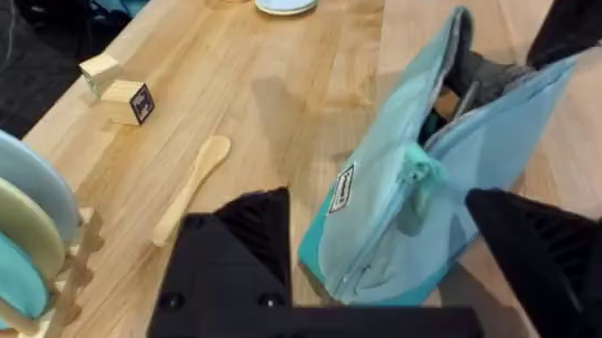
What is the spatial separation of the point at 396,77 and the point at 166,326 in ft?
1.167

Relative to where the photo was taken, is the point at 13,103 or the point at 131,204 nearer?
the point at 131,204

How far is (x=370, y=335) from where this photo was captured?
7.8cm

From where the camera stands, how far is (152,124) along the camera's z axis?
1.194 feet

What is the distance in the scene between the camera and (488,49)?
16.52 inches

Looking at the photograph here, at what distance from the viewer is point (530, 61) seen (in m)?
0.185

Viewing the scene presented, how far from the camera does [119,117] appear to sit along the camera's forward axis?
36.0 cm

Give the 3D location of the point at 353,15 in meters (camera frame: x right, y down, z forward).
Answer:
(0.063, -0.186, 0.482)

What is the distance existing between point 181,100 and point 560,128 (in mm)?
340

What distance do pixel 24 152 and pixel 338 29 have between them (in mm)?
353

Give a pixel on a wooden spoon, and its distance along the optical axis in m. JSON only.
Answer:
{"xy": [188, 192], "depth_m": 0.305}

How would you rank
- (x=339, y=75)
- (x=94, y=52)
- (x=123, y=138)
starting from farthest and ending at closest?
(x=94, y=52) → (x=339, y=75) → (x=123, y=138)

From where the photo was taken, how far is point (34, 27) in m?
2.339

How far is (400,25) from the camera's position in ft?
1.512

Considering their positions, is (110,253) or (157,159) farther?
(157,159)

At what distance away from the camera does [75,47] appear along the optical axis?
7.105ft

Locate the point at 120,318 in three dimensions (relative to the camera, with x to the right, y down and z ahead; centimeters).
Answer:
(-11.2, 9.3, 24.3)

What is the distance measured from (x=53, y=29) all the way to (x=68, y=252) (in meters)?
2.593
